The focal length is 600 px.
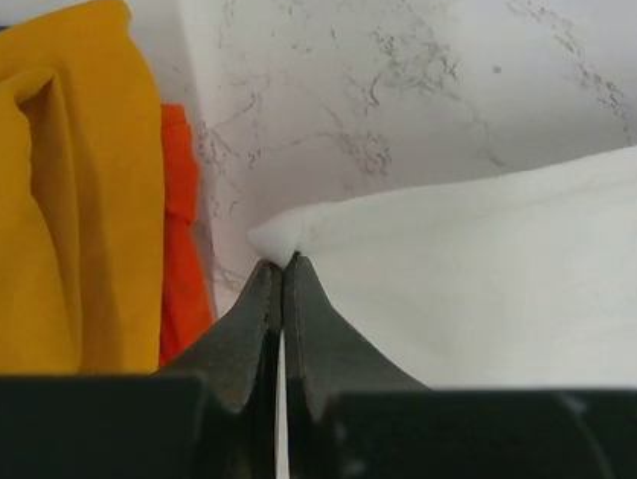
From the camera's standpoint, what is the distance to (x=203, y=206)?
253 mm

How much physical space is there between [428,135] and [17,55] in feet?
0.534

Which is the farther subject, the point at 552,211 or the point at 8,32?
the point at 552,211

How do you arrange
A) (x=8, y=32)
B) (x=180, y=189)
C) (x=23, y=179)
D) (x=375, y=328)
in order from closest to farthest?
(x=23, y=179) < (x=8, y=32) < (x=180, y=189) < (x=375, y=328)

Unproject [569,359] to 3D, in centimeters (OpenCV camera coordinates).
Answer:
(10.2, 4.9, 25.2)

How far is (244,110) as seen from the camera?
254 millimetres

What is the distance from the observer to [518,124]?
0.259 m

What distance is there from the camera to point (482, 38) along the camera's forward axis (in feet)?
0.849

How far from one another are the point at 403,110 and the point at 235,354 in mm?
190

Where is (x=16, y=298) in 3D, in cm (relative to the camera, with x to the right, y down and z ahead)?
(-8.1, 1.6, 15.6)

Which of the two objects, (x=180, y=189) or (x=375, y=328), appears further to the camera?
(x=375, y=328)

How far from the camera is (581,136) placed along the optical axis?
10.24 inches

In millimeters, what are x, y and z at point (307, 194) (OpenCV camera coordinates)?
(-5, -19, 255)

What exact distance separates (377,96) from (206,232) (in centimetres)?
9.4

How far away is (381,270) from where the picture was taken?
24.0 cm

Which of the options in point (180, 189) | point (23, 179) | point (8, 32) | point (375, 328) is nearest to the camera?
point (23, 179)

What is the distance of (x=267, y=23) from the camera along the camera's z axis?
25.5 centimetres

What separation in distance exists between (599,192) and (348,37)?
12.2cm

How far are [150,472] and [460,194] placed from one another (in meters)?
0.215

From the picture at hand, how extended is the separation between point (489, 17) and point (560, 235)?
99 millimetres

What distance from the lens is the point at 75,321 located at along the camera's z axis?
16.9 centimetres

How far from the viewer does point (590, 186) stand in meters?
0.242

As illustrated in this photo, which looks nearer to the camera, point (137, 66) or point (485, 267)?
point (137, 66)
